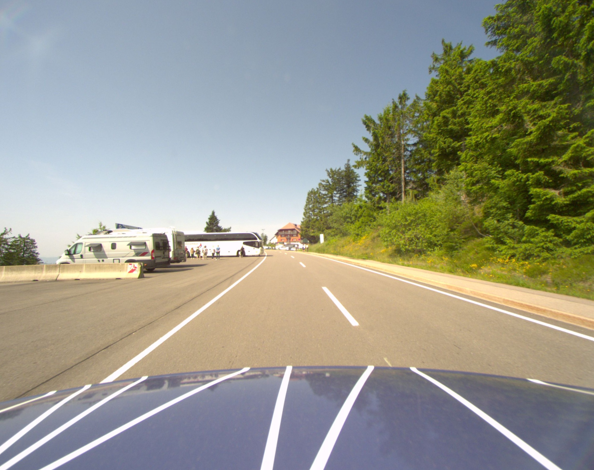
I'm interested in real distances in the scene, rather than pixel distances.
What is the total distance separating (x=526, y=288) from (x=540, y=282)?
1.50m

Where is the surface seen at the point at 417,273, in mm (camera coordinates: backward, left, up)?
(-11982, -5909, -1928)

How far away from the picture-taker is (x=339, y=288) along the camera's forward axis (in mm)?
8791

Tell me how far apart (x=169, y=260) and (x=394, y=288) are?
46.3 feet

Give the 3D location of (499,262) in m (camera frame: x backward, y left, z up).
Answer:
(-10.95, -8.97, -1.24)

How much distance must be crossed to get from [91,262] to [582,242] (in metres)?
23.0

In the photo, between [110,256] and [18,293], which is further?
[110,256]

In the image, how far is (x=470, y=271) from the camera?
1177cm

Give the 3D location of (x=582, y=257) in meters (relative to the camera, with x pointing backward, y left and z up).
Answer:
(-8.45, -9.66, -0.79)

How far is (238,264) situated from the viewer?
21215 mm

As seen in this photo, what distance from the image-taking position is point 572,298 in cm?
667

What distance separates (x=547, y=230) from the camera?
10.4 metres

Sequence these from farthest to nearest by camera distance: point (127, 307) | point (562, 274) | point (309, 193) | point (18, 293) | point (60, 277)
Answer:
point (309, 193) > point (60, 277) > point (18, 293) > point (562, 274) > point (127, 307)

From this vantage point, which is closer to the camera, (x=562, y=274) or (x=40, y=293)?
(x=562, y=274)

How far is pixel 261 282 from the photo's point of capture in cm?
1065

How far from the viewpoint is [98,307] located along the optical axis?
21.9ft

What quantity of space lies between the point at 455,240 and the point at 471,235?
1.81 m

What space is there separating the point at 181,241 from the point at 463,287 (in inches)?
723

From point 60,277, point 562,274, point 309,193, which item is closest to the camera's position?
point 562,274

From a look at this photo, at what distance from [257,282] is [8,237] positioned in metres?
89.7

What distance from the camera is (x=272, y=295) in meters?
7.94

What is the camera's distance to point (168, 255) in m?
15.8

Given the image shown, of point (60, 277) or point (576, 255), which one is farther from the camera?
point (60, 277)
